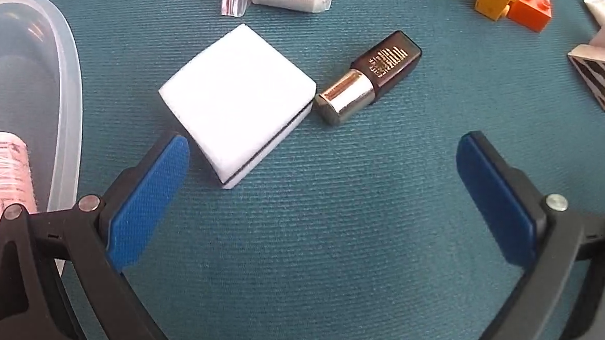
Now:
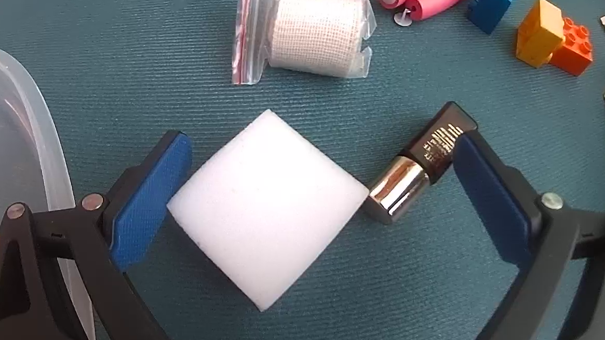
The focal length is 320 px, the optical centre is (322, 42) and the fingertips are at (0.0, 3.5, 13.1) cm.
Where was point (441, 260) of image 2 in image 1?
[387, 167]
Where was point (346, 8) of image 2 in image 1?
out of view
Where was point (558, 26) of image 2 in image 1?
out of view
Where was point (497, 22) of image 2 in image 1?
out of view
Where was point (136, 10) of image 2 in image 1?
out of view
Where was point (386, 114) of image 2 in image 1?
[345, 43]
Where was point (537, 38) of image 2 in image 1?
out of view
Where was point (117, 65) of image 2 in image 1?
[128, 5]
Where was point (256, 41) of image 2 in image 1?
out of view
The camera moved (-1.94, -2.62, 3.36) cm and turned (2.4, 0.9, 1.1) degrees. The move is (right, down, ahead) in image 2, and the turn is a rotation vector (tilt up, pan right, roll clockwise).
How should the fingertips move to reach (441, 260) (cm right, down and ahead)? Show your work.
Match in image 1: (387, 167)
Lens distortion: too large to triangulate
Estimated depth: about 10.2 cm
Right of the camera: about 4.9 cm
Down from the camera: about 8.9 cm
From the fingertips = (right, down, depth) - fingertips = (4.9, 8.9, 10.2) - (0.0, 3.5, 13.1) = (4.9, 5.4, -2.9) cm
Is that point where the fingertips would close? no
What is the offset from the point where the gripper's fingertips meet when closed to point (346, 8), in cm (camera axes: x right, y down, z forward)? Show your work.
Match in image 1: out of view, so can't triangulate
Estimated depth: about 13.8 cm
Right of the camera = (x - centre x) * depth / focal length = (346 - 322) * 13.8 / 320 = 1.0 cm
Down from the camera = (y - centre y) * depth / focal length = (8 - 42) * 13.8 / 320 = -1.5 cm
From the fingertips = (right, down, depth) - fingertips = (1.0, -1.5, 13.8) - (0.0, 3.5, 13.1) = (1.0, -5.0, 0.7) cm
Is that point where the fingertips would close? no
